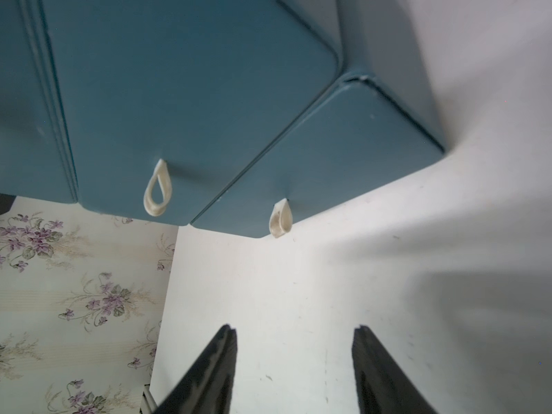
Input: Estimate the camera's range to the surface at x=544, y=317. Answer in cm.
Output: 7.4 cm
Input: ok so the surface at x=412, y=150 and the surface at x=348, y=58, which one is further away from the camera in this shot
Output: The surface at x=412, y=150
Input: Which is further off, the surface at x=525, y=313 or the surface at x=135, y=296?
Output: The surface at x=135, y=296
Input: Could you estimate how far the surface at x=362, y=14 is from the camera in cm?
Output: 8.4 cm
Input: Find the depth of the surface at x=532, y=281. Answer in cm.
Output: 7.8 cm
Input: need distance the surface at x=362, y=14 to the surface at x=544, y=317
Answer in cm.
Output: 11.7 cm
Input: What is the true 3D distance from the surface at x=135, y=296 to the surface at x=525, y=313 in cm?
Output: 70.2 cm
